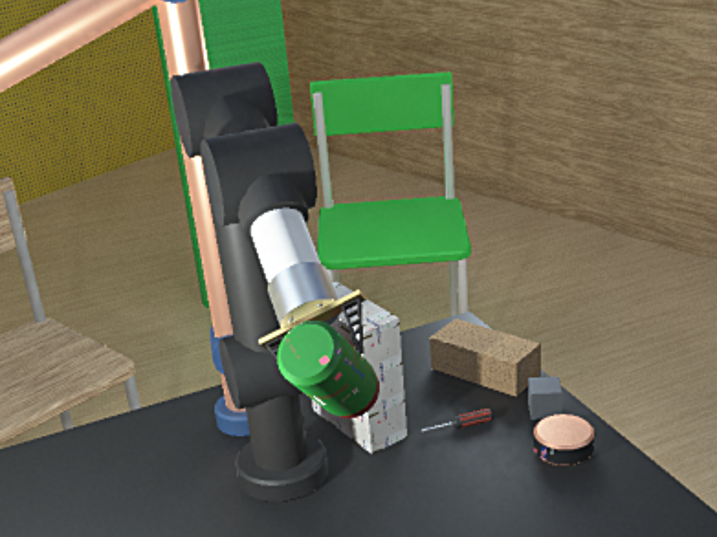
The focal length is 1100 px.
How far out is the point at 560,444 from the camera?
4.919ft

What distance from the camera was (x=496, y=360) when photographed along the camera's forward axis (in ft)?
5.501

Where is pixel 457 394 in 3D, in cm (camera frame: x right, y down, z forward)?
(15.4, 19.7, 169.8)

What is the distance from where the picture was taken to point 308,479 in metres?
1.488

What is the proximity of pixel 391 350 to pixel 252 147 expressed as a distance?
432 millimetres

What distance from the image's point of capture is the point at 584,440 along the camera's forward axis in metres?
1.502

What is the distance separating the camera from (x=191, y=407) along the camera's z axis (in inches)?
67.97

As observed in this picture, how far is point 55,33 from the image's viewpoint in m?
1.368

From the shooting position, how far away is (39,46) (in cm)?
136.9

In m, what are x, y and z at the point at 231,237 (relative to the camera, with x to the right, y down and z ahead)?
(-0.155, -0.037, 1.375)

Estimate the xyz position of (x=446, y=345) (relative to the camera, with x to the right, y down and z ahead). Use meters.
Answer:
(0.139, 0.122, 1.732)

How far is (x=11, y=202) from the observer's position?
108.73 inches

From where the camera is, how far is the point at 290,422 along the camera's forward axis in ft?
4.832
